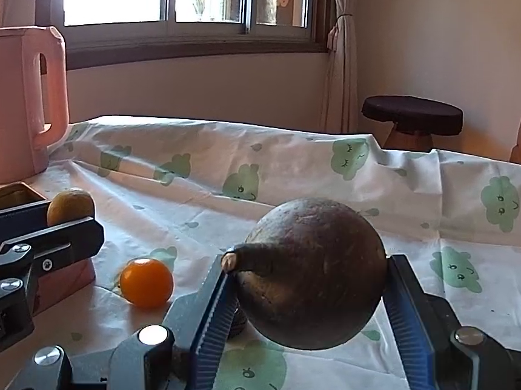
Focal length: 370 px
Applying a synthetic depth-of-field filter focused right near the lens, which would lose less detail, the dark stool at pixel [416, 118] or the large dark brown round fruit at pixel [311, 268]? the large dark brown round fruit
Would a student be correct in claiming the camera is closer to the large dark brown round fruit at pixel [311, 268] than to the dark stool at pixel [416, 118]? yes
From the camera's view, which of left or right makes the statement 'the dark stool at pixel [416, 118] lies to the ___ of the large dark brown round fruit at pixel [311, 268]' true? right
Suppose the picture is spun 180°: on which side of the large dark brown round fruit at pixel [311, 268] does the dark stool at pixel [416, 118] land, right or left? left
